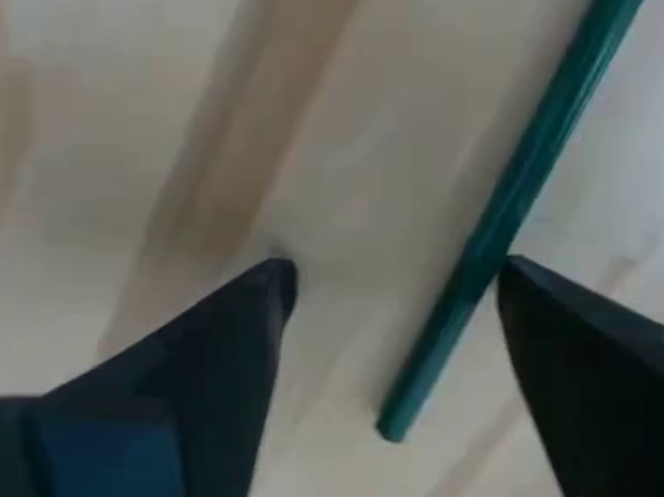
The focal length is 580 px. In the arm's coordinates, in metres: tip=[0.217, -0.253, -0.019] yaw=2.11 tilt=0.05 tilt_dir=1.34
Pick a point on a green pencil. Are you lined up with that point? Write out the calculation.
Green pencil: pixel (558, 89)
Spot straight below the gripper: (383, 284)
Offset right in the image ≈ 0.024 m
Offset up in the image ≈ 0.039 m
Image right, in the arm's axes = (cos(yaw), sin(yaw)) = (cos(2.11), sin(2.11)) = (-0.513, 0.858)
Image up, in the arm's axes = (-sin(yaw), cos(yaw)) = (-0.858, -0.513)
Move = offset right × image right + offset up × image up = 0.024 × (-0.513, 0.858) + 0.039 × (-0.858, -0.513) = (-0.046, 0.001) m
Goal = tip + move = (0.217, -0.253) + (-0.046, 0.001) = (0.171, -0.252) m
Distance to move = √((-0.046)² + 0.001²) = 0.046 m
Lined up (within 0.02 m)? 0.046 ≥ 0.02, so no
